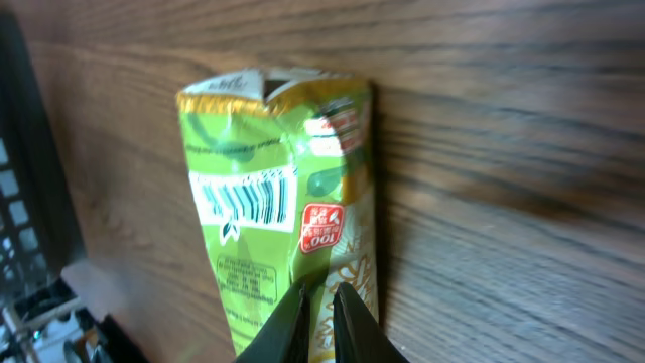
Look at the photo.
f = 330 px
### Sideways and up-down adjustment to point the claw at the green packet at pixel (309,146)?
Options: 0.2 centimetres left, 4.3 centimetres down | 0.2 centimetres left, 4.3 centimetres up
0.2 centimetres left, 4.3 centimetres up

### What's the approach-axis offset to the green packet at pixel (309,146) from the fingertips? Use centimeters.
1.2 centimetres.

